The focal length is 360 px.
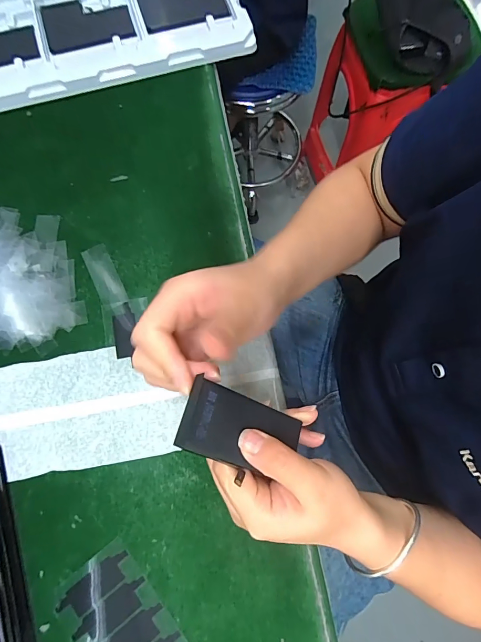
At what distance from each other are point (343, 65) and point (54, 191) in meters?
0.830

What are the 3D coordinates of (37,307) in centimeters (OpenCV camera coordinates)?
(-16.9, -0.7, 30.9)

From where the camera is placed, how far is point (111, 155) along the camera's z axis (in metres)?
0.364

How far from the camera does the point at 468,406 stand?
0.234 m

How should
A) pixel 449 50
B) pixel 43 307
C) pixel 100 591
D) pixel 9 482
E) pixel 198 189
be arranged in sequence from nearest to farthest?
pixel 100 591 → pixel 9 482 → pixel 43 307 → pixel 198 189 → pixel 449 50

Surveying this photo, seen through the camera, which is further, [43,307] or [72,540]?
[43,307]

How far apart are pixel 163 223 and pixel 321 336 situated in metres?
0.290

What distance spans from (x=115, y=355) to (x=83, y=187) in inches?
6.48

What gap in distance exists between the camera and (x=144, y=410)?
10.93 inches

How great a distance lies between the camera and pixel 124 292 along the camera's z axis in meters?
0.313

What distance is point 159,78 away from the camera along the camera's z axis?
0.396 metres

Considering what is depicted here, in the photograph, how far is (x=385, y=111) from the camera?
85.3cm

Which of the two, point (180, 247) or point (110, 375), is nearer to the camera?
point (110, 375)

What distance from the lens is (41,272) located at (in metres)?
0.320

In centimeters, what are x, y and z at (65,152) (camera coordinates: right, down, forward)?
(-16.4, -15.4, 36.3)

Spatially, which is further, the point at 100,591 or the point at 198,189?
the point at 198,189

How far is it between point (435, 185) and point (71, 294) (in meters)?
0.298

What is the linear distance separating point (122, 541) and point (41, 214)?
28.4cm

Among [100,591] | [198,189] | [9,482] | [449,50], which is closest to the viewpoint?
[100,591]

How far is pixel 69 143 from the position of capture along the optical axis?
0.367 metres

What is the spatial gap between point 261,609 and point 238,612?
0.052 feet

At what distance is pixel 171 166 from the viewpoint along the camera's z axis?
356 millimetres

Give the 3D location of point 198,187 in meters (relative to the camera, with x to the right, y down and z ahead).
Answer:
(-0.038, -0.119, 0.348)
